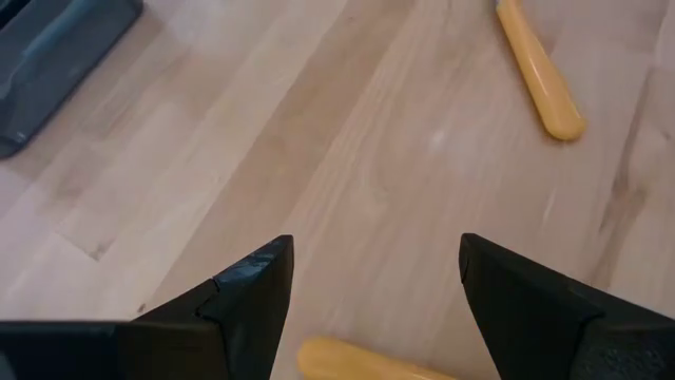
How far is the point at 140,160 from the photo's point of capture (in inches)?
8.84

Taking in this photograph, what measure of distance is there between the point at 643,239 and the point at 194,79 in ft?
0.908

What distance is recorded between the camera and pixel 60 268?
0.202 meters

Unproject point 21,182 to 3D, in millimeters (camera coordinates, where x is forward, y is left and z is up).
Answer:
(239, 225, 8)

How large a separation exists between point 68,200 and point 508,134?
27.5 centimetres

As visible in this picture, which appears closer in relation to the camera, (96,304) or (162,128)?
(96,304)

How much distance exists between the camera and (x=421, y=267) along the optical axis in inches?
6.37

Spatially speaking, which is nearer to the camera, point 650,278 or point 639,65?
point 650,278

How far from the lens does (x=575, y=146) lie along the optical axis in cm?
17.0

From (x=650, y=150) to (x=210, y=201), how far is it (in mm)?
230

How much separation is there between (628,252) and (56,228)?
12.34 inches

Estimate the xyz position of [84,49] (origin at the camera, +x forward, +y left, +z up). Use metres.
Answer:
(0.263, 0.199, 0.112)

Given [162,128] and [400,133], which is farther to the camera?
[162,128]

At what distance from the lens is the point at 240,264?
0.081m

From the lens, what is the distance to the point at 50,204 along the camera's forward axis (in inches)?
8.86

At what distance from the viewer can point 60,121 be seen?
0.257 metres

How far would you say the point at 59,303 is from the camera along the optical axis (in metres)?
0.192

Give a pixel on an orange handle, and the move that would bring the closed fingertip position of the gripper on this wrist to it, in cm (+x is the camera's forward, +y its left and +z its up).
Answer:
[363, 362], offset (3.5, 0.0, -5.3)
